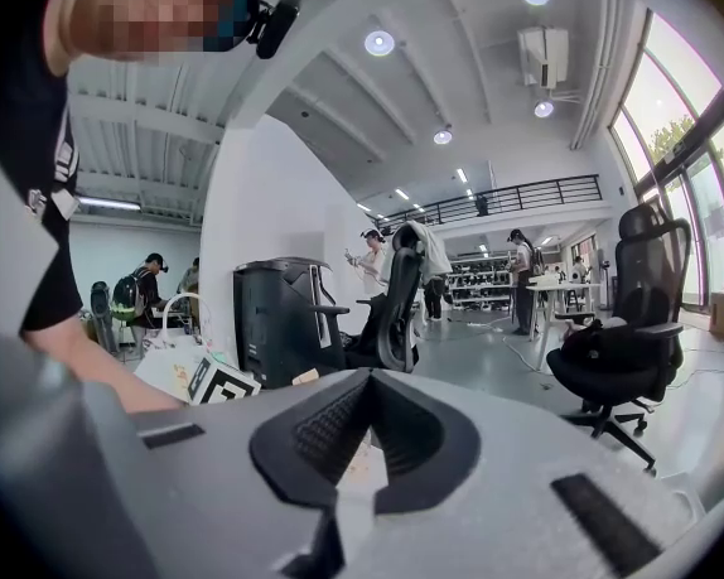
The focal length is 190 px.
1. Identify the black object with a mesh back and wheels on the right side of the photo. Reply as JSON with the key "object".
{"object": "office chair"}
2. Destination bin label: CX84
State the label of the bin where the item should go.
The item should go in the bin labelled CX84.
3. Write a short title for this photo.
Gripper view of a busy workspace
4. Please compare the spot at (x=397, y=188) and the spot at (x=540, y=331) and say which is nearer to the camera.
the spot at (x=540, y=331)
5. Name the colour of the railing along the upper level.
Black
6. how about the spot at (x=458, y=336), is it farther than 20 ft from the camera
no
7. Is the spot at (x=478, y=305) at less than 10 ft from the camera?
no
